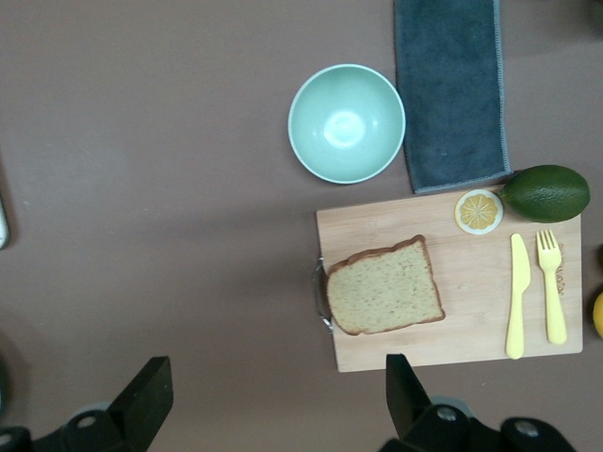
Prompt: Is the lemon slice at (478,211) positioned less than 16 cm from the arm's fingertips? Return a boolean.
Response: false

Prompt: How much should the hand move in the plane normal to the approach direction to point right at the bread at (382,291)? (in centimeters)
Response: right 11.6 cm; down 6.0 cm

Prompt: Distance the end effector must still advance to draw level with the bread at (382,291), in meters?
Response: about 0.307 m

